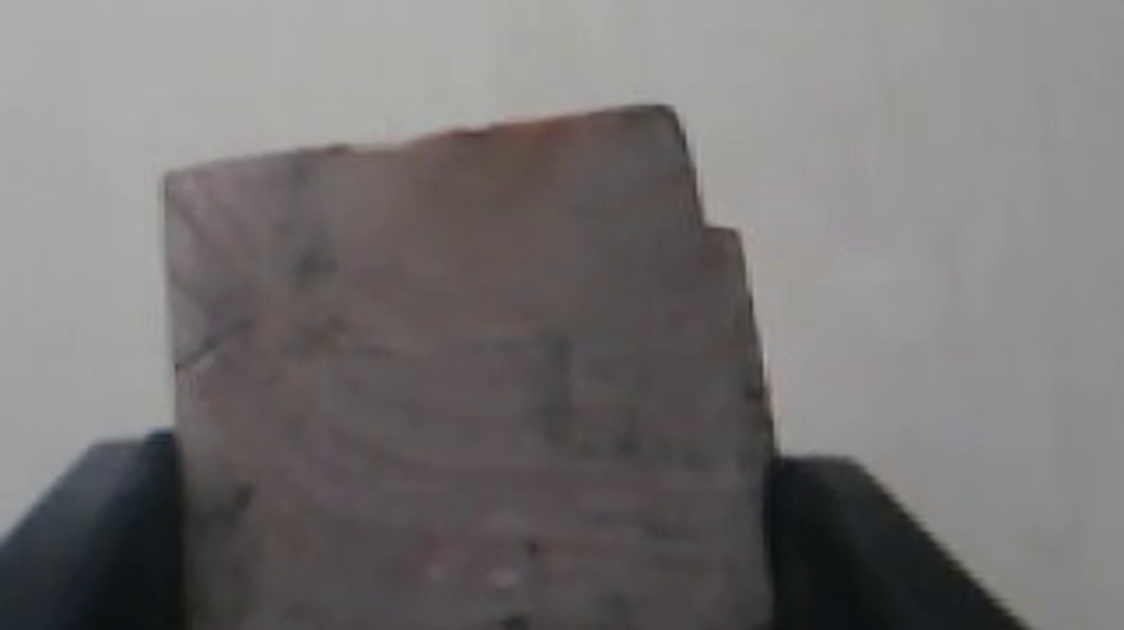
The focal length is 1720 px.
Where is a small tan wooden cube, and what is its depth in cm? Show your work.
Location: (474, 432)
Endpoints: (187, 461), (760, 388)
Size in the image = sqrt((760 - 187)^2 + (461 - 388)^2) = 578 px
True size ≈ 3.9 cm
Depth = focal length * true size / size in the image = 1720 * 3.9 / 578 = 11.6 cm
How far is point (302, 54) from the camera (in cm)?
38.6
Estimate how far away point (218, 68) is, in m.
0.385
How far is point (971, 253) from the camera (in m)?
0.362
